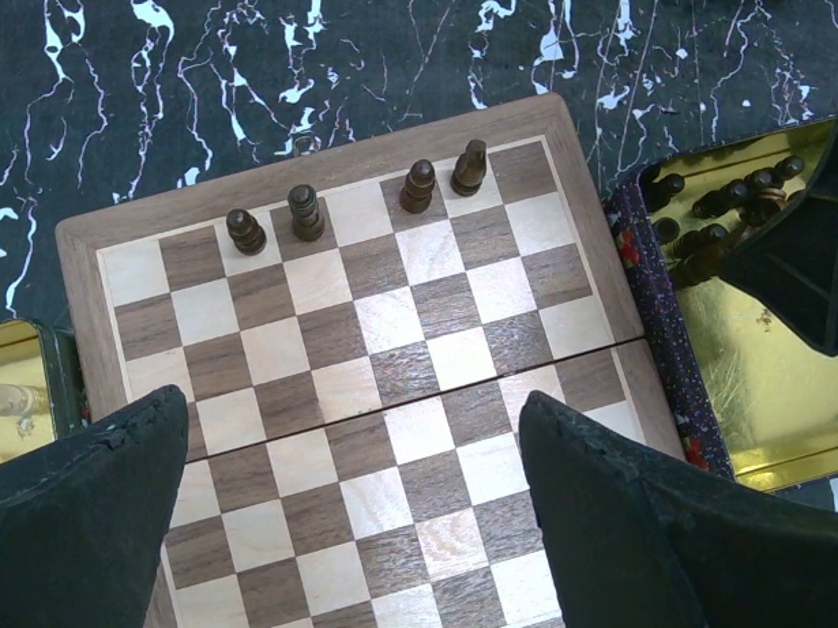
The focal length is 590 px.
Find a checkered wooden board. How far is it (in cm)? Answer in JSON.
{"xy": [305, 334], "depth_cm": 30.7}
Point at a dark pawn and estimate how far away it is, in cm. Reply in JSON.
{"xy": [470, 169], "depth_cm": 29.1}
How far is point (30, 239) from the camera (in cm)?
34.0
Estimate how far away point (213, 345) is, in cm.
30.6
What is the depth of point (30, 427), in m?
0.321
